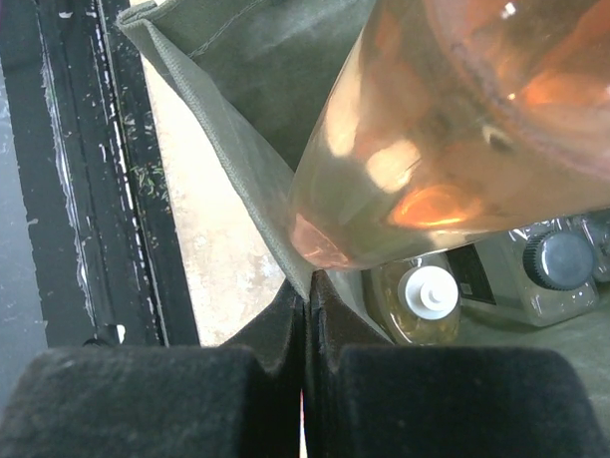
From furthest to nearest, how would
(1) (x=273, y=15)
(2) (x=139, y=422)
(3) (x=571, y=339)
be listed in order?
(3) (x=571, y=339), (1) (x=273, y=15), (2) (x=139, y=422)

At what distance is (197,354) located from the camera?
0.04 metres

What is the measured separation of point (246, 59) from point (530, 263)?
0.624 ft

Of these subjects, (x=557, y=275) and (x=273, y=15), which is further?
(x=557, y=275)

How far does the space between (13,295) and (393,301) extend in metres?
0.39

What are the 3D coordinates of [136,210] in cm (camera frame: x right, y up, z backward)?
(-17.9, 2.0, -41.6)

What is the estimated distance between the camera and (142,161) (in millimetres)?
425

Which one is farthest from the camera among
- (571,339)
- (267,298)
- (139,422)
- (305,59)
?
(267,298)

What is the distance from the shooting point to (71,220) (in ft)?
1.34

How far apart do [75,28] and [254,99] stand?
0.37m

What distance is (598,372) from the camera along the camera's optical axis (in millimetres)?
165

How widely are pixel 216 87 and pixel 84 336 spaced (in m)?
0.34

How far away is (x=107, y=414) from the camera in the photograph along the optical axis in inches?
1.23

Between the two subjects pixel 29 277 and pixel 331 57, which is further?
pixel 29 277

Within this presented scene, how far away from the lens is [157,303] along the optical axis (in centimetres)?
40.4

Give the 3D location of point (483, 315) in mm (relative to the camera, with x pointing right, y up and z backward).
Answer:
(136, -66, -293)

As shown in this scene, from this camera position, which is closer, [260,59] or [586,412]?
[586,412]

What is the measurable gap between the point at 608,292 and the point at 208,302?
33.3 centimetres

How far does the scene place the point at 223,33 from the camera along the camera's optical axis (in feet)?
0.48

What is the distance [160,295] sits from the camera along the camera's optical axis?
40.5cm

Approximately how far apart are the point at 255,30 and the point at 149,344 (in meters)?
0.34

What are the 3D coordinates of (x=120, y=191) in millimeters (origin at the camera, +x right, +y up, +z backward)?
(-196, 40, -416)

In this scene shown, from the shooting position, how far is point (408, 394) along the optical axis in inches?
1.25
